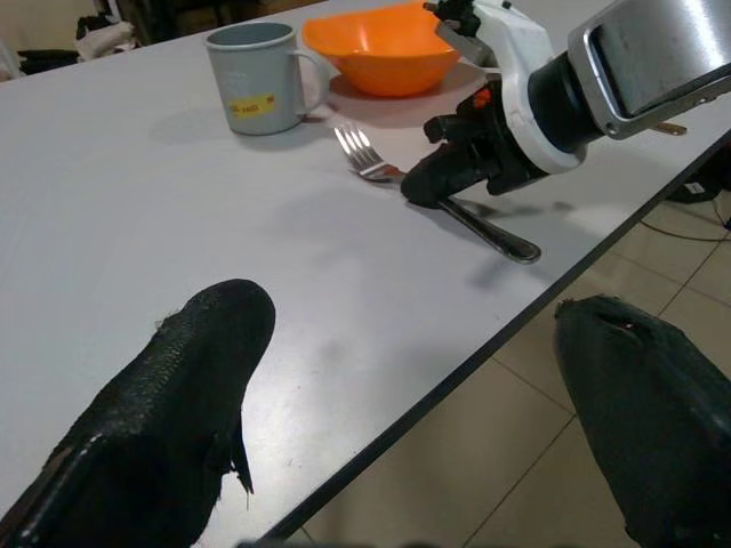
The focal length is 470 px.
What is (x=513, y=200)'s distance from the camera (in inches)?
12.74

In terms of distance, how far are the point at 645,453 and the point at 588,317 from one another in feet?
0.09

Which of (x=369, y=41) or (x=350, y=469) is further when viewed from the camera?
(x=369, y=41)

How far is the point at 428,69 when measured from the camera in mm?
432

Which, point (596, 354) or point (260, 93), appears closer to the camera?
point (596, 354)

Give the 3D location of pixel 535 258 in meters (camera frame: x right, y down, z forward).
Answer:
(0.098, -0.009, 0.277)

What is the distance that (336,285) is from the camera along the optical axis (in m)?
0.27

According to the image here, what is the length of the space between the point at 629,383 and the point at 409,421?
150 millimetres

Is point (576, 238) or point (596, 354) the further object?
point (576, 238)

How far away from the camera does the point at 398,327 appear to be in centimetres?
24.7

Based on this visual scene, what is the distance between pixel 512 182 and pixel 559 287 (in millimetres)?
67

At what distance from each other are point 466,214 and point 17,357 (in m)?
0.27

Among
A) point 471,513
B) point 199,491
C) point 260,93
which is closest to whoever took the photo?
point 199,491

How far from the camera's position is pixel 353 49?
1.714ft

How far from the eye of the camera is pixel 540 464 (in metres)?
0.84

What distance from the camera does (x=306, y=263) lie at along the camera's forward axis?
0.28 meters

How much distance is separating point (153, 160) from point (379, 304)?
9.88 inches

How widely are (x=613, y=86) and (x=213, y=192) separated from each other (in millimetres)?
267

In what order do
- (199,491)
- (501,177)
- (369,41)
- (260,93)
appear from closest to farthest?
(199,491)
(501,177)
(260,93)
(369,41)

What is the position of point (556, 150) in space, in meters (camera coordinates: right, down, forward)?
(0.093, -0.062, 0.234)

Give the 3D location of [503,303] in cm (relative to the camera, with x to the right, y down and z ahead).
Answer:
(7.2, 1.6, 25.4)

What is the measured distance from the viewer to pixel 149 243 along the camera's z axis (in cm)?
30.4

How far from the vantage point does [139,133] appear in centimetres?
42.4
